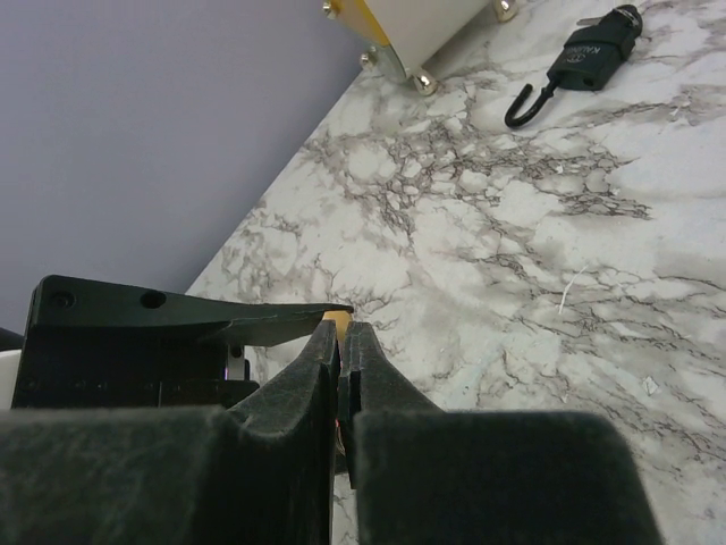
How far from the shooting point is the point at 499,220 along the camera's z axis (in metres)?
0.382

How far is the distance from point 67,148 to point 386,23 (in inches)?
18.33

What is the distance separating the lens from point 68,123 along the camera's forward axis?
0.600m

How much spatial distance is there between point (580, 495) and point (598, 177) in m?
0.364

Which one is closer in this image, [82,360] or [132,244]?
[82,360]

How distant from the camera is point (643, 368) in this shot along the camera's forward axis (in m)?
0.256

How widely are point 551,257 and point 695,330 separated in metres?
0.105

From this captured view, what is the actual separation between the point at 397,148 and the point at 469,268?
0.228 m

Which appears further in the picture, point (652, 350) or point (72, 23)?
point (72, 23)

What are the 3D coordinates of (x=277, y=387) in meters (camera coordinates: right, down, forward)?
(-0.018, 0.023, 0.090)

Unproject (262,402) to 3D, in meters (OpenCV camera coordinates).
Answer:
(-0.019, 0.023, 0.081)

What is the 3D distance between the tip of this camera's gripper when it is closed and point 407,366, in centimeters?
22.6

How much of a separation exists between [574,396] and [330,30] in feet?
2.214

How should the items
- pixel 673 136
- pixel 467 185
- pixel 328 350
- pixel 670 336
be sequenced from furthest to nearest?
pixel 467 185, pixel 673 136, pixel 670 336, pixel 328 350

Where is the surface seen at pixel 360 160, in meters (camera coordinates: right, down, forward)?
(-0.007, -0.149, 0.585)

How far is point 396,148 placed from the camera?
1.790 ft

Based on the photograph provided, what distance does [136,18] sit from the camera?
59.2cm

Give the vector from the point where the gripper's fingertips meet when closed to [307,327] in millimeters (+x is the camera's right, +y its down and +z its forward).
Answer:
(-17, 4, 37)

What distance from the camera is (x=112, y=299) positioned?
7.00 inches

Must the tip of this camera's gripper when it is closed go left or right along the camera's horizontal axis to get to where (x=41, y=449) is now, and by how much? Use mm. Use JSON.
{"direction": "left", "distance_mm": 17}

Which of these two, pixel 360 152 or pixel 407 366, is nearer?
pixel 407 366

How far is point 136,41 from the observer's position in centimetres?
60.2

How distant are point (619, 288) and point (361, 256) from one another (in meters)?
0.257

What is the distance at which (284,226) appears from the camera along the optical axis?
2.049 ft

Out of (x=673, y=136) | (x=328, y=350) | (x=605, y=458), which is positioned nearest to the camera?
(x=605, y=458)

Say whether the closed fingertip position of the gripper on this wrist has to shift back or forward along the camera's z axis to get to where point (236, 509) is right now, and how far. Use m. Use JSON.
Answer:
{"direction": "back", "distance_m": 0.115}

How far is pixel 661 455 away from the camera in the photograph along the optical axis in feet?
0.756
